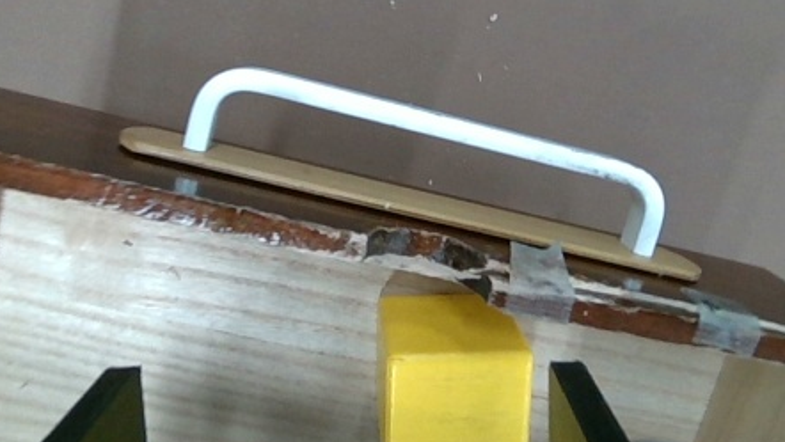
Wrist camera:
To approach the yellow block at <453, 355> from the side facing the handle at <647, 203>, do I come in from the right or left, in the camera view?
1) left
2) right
2) right
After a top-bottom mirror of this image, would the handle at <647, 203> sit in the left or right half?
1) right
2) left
1) right
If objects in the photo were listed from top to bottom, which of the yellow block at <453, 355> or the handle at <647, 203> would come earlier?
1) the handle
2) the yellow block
1) the handle
